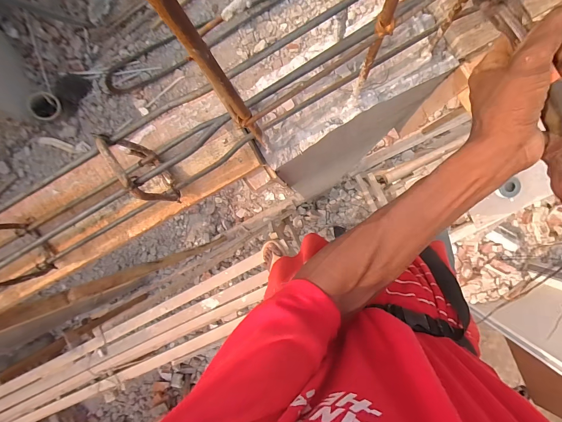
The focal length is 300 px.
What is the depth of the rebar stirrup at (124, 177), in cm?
31.8
